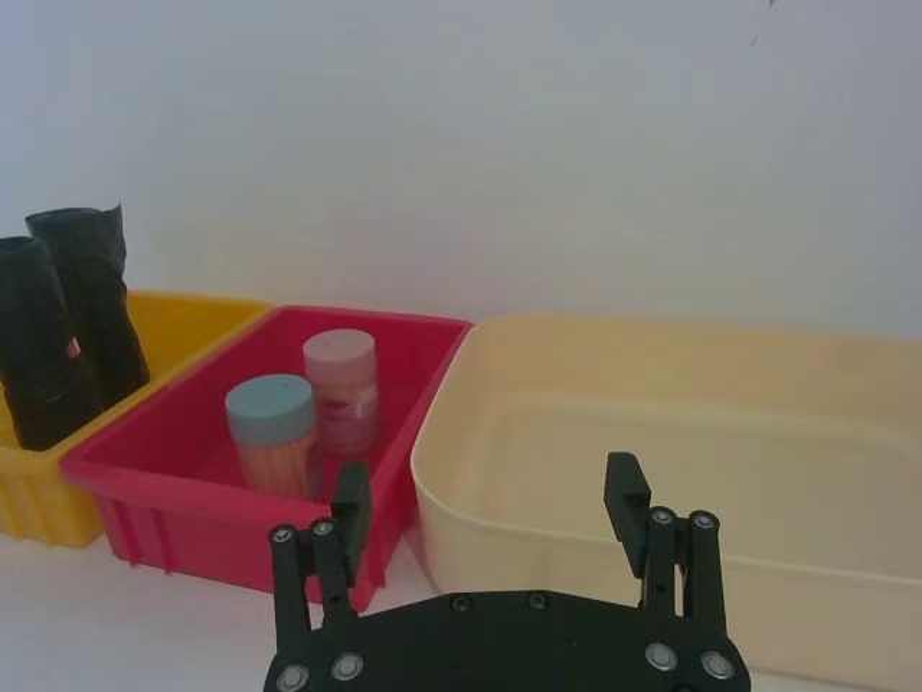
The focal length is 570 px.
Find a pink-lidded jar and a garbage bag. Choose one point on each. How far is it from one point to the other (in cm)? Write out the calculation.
Pink-lidded jar: pixel (340, 361), depth ≈ 37.7 cm
Garbage bag: pixel (84, 238), depth ≈ 40.3 cm
Gap in the image plane ≈ 21.0 cm
Depth gap = 40.3 − 37.7 = 2.6 cm
Straight-line distance = √(gap in the image plane² + depth gap²) = √(21.0² + 2.6²) = 21.2 cm
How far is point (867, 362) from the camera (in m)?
0.417
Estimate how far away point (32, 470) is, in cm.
29.7
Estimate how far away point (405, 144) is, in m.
0.495
